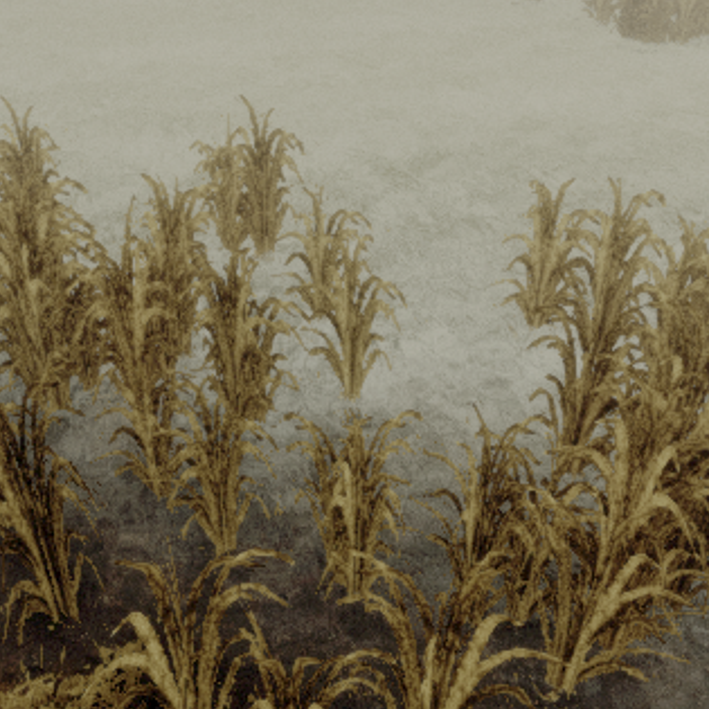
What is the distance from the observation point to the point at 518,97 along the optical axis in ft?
40.6

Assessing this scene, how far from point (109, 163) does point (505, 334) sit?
631cm

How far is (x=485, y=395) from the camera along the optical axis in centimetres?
653

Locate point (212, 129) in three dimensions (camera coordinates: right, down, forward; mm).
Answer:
(-2307, -3678, 11078)

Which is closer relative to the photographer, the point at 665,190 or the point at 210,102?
the point at 665,190

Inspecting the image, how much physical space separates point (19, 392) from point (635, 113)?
10351 mm

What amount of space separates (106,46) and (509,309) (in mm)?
11807

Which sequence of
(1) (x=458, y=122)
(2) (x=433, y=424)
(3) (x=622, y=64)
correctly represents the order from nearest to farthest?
(2) (x=433, y=424) → (1) (x=458, y=122) → (3) (x=622, y=64)

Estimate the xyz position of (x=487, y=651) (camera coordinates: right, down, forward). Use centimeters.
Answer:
(74, 167, 481)

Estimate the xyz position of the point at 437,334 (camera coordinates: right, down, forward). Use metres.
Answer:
(0.77, -0.26, 7.15)

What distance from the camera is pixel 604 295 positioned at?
6.40m

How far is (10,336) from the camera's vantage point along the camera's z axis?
5.64 metres

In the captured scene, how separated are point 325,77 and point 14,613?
36.0ft

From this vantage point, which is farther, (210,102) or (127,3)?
(127,3)

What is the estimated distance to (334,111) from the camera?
11.8m

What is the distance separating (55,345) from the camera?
18.7 ft

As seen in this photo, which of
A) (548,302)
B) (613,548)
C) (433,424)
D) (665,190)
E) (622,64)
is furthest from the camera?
(622,64)

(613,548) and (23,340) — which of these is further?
(23,340)

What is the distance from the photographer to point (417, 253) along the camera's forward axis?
27.2ft

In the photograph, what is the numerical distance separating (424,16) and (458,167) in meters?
8.49

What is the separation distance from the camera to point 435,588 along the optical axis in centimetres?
510

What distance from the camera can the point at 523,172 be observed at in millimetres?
10027

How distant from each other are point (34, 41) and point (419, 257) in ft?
39.3
